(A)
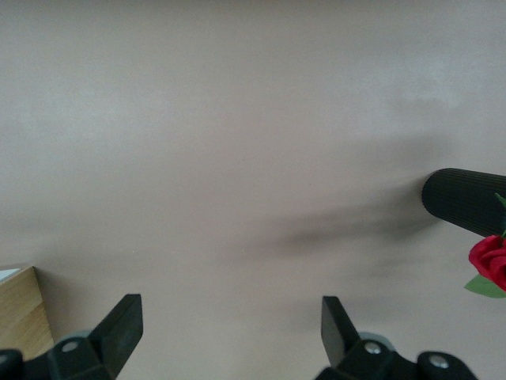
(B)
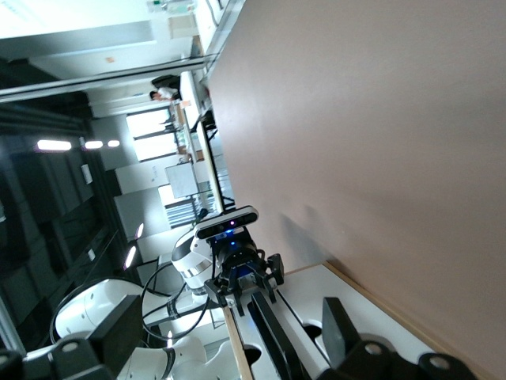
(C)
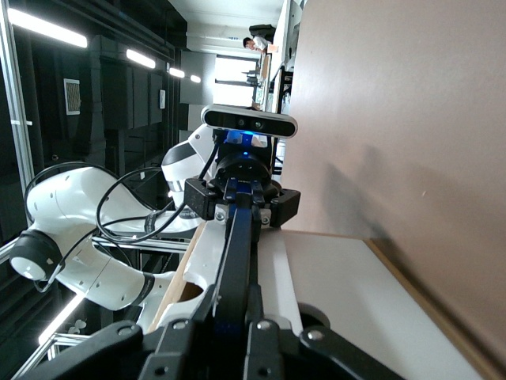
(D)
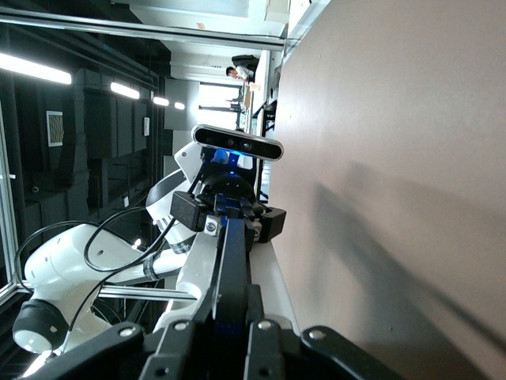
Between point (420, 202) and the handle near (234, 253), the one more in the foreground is the handle near (234, 253).
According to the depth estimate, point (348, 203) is 435mm from the camera.
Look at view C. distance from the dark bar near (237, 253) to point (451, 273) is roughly 161mm
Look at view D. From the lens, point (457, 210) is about 222mm away.
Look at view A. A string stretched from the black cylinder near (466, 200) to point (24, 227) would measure 756mm.
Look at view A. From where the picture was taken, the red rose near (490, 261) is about 218mm away.
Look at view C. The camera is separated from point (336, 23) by 624mm.
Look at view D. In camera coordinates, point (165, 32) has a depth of 1164mm.
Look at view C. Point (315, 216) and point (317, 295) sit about 442mm from each other.
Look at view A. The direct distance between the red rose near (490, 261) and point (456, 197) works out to 296mm.
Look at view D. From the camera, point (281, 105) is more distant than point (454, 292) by 964mm.
